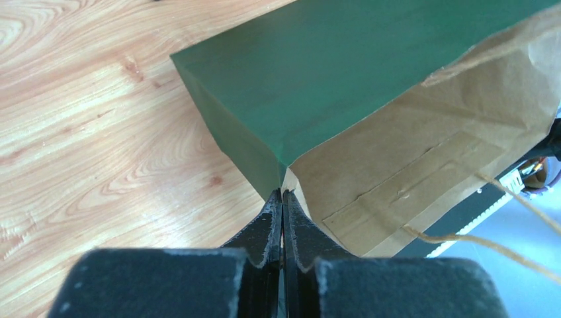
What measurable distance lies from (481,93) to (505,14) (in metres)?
0.075

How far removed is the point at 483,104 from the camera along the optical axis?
0.241m

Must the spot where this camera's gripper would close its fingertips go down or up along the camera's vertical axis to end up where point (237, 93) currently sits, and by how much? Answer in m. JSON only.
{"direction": "up", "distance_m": 0.059}

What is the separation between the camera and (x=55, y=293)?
32.5cm

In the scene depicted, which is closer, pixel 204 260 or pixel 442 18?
pixel 204 260

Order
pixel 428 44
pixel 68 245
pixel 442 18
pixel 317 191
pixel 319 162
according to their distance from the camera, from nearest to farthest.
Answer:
pixel 428 44
pixel 442 18
pixel 317 191
pixel 319 162
pixel 68 245

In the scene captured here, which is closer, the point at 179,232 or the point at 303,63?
the point at 303,63

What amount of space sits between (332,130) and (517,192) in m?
0.562

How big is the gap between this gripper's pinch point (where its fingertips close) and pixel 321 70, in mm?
82

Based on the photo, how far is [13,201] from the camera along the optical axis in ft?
1.038

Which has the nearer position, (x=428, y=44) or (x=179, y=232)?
(x=428, y=44)

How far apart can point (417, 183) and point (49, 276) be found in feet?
1.331

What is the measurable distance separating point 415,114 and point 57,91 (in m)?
0.396

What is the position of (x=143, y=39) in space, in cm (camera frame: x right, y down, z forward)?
(-17.8, -15.3, 35.5)

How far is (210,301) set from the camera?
30mm

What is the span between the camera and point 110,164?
0.343m

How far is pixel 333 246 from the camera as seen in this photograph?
8.0cm

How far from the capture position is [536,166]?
0.534 metres

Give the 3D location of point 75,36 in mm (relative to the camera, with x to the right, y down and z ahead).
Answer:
(-249, -148, 335)

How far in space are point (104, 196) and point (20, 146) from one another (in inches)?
4.05

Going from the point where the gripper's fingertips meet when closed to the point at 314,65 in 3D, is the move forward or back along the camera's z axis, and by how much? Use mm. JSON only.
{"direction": "forward", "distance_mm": 33}

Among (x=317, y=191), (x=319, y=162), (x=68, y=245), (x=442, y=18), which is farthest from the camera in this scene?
(x=68, y=245)

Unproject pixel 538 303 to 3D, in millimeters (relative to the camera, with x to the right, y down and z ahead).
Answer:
(467, 261, 523)

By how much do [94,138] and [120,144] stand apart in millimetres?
29

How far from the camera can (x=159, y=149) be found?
358 mm

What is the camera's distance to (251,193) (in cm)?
38.8

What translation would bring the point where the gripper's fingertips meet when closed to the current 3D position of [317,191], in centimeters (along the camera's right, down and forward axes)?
(2.8, 0.8, 9.0)
